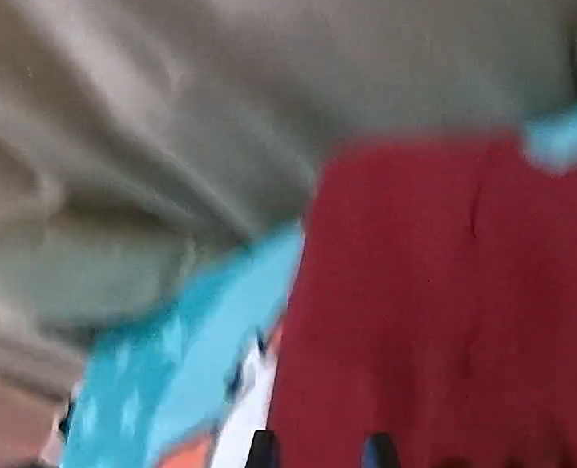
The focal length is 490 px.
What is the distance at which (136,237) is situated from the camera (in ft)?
1.764

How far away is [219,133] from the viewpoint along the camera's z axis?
1.402 ft

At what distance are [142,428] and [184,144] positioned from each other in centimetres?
30.2

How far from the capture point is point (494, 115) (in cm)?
35.3

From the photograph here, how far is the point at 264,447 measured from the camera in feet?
0.340

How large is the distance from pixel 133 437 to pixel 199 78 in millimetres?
384

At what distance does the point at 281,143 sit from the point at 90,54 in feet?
0.600

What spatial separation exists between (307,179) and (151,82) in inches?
6.76

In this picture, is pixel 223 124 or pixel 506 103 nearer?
pixel 506 103

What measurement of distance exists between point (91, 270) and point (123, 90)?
0.733ft

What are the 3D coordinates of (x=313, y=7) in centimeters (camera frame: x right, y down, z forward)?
(1.5, -15.2, 30.4)

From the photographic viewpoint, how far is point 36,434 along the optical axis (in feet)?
5.697

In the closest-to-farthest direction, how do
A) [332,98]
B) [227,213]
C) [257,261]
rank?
[332,98] < [257,261] < [227,213]

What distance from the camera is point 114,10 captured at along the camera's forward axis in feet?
1.062

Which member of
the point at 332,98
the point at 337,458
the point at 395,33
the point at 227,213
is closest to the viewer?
the point at 337,458

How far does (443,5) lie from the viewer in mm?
285

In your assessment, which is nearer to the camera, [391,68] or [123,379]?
[391,68]

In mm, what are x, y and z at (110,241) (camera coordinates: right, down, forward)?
(-195, 3, 516)

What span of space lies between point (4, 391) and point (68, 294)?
4.786 feet

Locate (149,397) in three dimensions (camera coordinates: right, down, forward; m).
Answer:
(-0.157, 0.177, 0.511)

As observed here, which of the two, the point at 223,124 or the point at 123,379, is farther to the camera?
the point at 123,379

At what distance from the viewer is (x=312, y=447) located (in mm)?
209

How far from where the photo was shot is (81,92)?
16.07 inches
